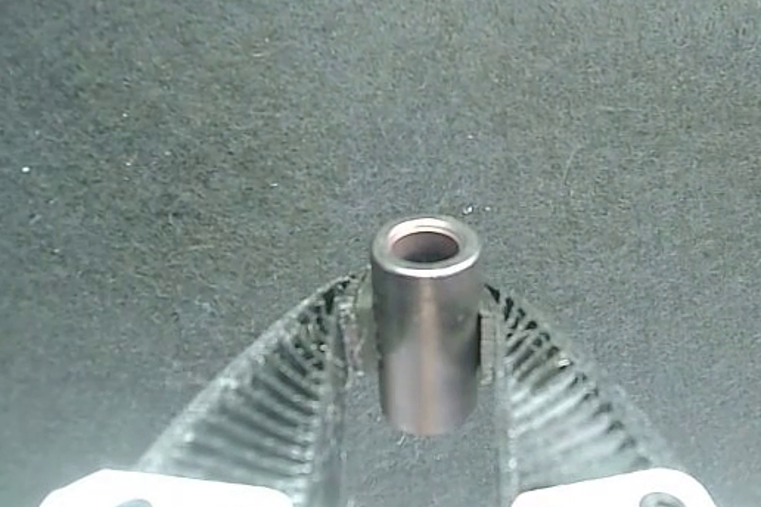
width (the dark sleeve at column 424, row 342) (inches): 0.7
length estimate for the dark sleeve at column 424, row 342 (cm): 4.0
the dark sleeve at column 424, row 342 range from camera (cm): 11.4
